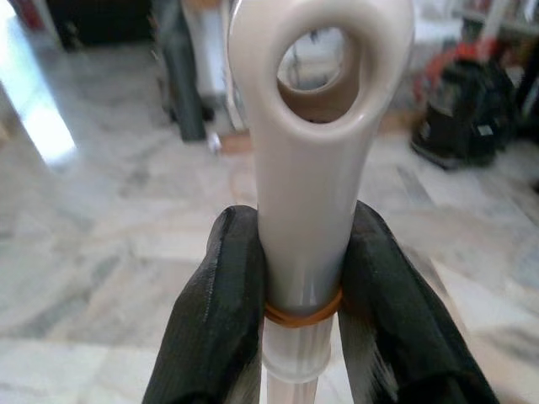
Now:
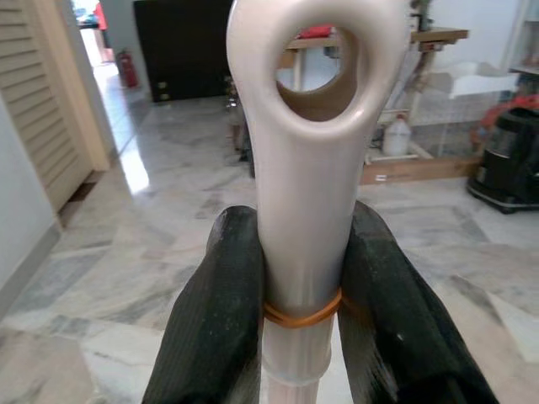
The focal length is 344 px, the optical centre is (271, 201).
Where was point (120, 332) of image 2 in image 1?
[26, 352]
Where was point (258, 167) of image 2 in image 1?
moved
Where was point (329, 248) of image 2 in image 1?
on the gripper
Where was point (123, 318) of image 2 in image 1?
[29, 332]
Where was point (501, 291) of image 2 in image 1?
[444, 258]
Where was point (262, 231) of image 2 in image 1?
moved
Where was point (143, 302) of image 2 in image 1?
[55, 309]
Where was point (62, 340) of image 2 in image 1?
out of view
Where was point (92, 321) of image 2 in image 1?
out of view
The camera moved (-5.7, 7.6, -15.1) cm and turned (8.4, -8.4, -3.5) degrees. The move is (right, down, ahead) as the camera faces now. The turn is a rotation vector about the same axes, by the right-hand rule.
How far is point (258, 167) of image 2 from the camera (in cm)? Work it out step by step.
Match in image 1: it moved, so can't triangulate
Estimated depth ≈ 6.8 cm
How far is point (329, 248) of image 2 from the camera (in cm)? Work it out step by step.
Match in image 1: it moves with the camera, so can't triangulate
Estimated depth ≈ 7.3 cm
